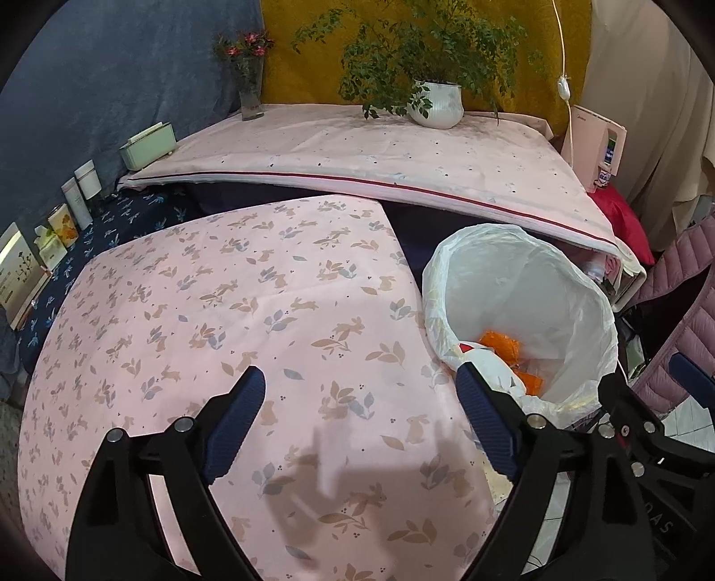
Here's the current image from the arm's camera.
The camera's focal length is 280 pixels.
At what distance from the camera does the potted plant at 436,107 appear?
About 591 millimeters
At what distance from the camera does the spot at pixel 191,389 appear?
About 216 millimeters
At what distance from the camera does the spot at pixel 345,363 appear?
About 236 millimeters
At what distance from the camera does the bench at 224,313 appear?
About 280 millimeters
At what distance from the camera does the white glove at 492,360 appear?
About 341 millimeters
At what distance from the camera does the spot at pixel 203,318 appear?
About 275 millimeters
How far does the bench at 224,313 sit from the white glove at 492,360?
About 348 millimeters
